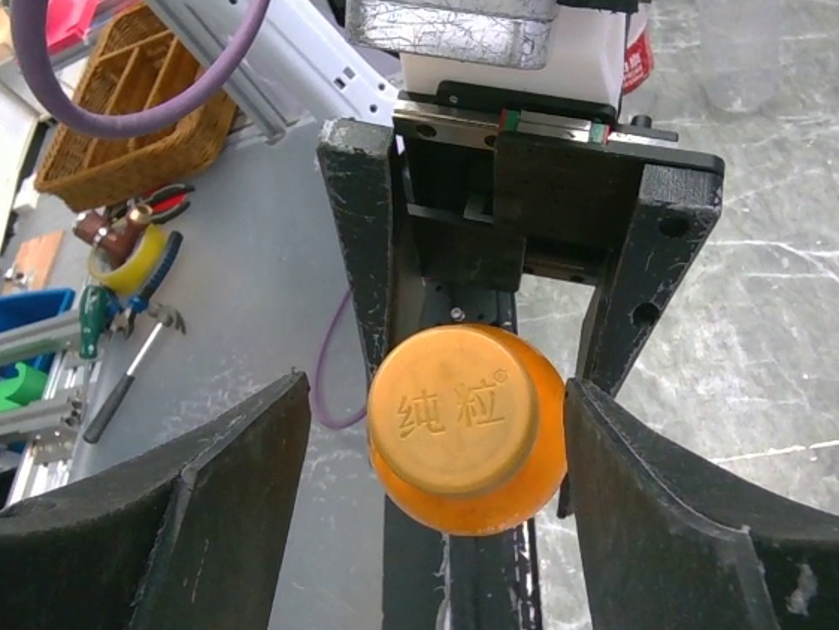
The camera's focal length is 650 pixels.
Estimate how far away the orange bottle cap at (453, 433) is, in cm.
14.8
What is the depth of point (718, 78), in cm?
56.5
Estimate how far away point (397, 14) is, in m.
0.127
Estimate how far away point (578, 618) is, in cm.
43.2
